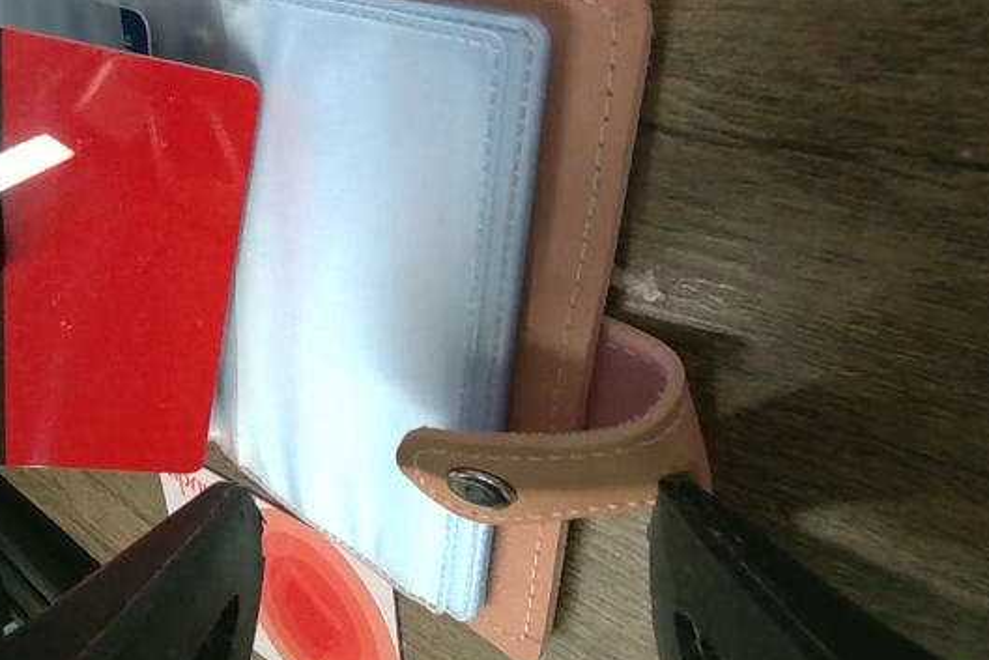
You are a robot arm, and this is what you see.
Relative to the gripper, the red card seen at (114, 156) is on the left.
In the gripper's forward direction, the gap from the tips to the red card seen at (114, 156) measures 40 mm.
